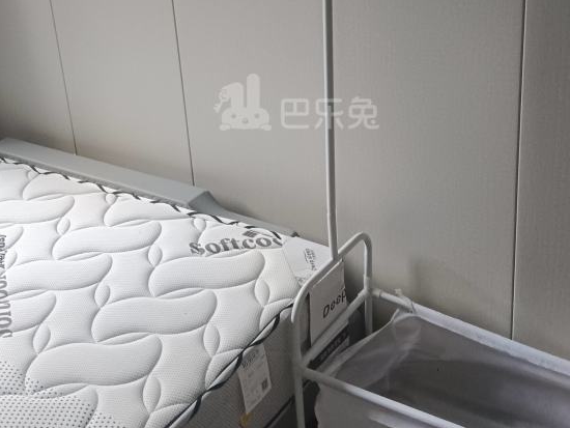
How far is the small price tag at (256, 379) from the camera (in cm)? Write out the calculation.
Edges: (262, 343), (245, 415)
True size ≈ 13.4 cm
Size in pixels = √((262 - 245)² + (415 - 343)²) = 74 px
Focal length ≈ 830 px
Distance = focal length · true size / size in pixels = 830 · 13.4 / 74 = 150.3 cm
